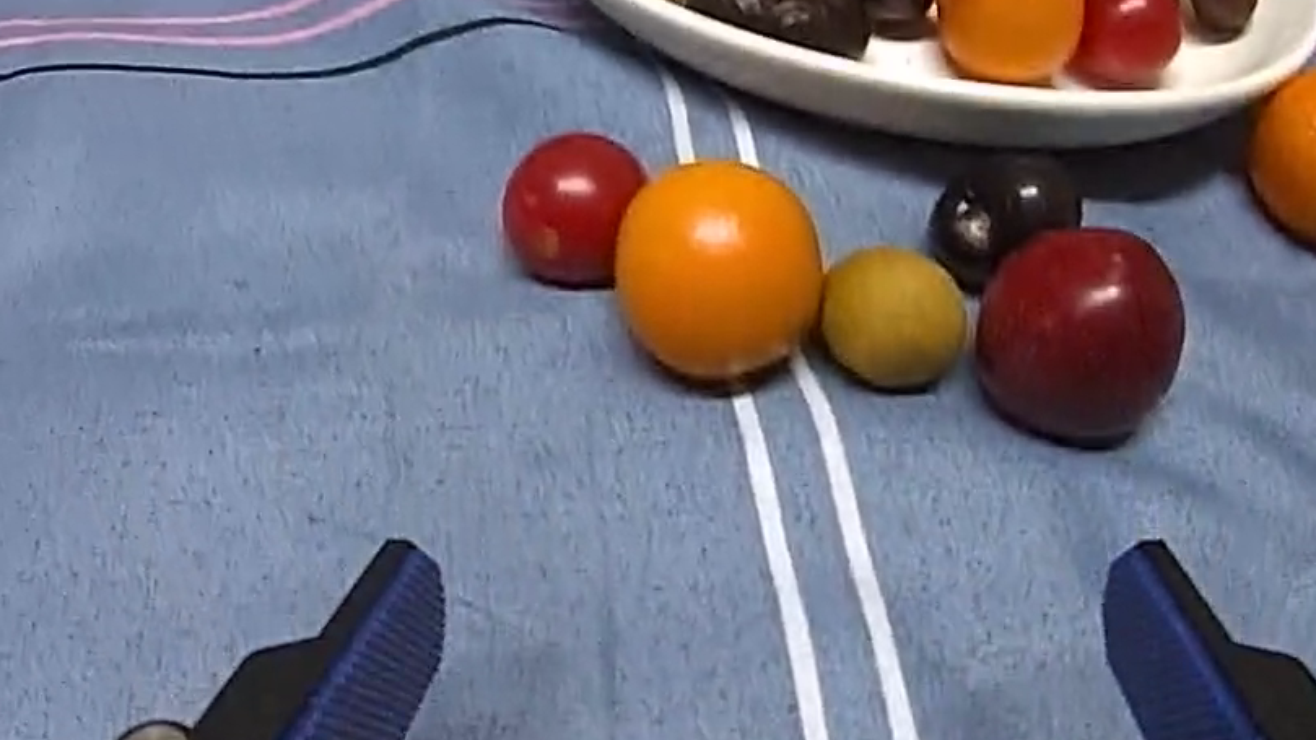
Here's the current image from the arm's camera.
In terms of actual size, which is smaller: the small yellow-green fruit at (x=893, y=317) or the red plum at (x=1080, y=337)?
A) the red plum
B) the small yellow-green fruit
Answer: B)
quick one: in the image, would the red plum at (x=1080, y=337) go down or up to get to the dark plum at (x=1002, y=215)?
A) up
B) down
Answer: A)
Work out the camera-relative left/right, up/down and forward/back move that takes the blue striped cloth at (x=121, y=309) to the spot where the dark plum at (x=1002, y=215) is.
A) left 187 mm, up 19 mm and forward 16 mm
B) right 187 mm, up 19 mm and forward 16 mm
Answer: B)
Which way must the blue striped cloth at (x=121, y=309) move to reach the red plum at (x=1080, y=337), left or right?
A) right
B) left
Answer: A)
In the photo, does the dark plum at (x=1002, y=215) lie right or left of the red tomato at (x=571, y=207)?
A) left
B) right
Answer: B)
Look at the small yellow-green fruit at (x=893, y=317): is the blue striped cloth at (x=121, y=309) to its left or its right in the photo?
A) right
B) left
Answer: B)
To place the red tomato at (x=571, y=207) at the red plum at (x=1080, y=337), would a person move it down or up in the picture?
A) up
B) down
Answer: B)
